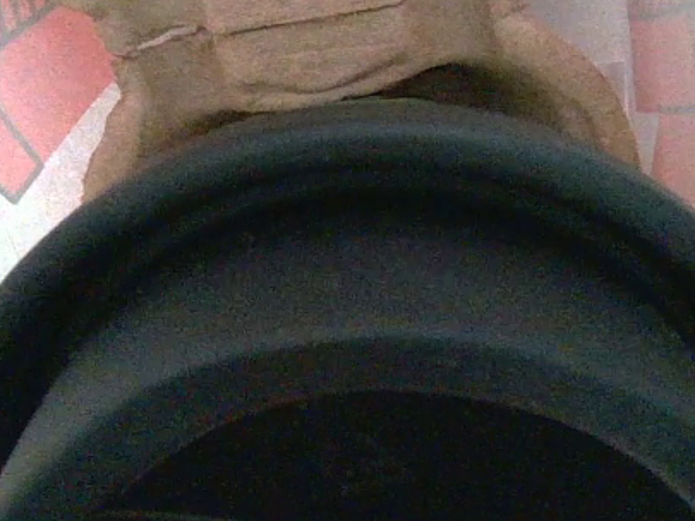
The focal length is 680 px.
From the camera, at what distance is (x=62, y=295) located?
0.068 meters

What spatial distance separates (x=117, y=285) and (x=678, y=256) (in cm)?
5.4

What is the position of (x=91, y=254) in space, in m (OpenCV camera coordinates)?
(-0.024, -0.001, 0.065)

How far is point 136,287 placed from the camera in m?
0.067

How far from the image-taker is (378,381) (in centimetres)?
5.2

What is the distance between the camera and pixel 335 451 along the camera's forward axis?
0.061 metres

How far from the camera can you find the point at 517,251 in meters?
0.061

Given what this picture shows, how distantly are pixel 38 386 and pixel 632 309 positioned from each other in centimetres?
6.2

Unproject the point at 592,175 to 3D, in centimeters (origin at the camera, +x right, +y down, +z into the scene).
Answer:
(2.2, -0.8, 6.0)

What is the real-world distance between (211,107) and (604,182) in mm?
62

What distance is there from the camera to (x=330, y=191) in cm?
6.3

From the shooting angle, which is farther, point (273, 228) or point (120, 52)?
point (120, 52)

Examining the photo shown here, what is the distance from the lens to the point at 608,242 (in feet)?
0.212

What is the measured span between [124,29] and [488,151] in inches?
2.49

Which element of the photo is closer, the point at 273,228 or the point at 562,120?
the point at 273,228

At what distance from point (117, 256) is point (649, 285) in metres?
0.052

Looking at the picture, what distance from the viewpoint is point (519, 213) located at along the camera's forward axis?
0.063 m

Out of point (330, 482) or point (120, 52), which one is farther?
point (120, 52)

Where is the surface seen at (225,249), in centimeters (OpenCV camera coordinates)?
(-1.1, -0.1, 6.3)

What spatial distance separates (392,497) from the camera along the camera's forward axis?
63mm
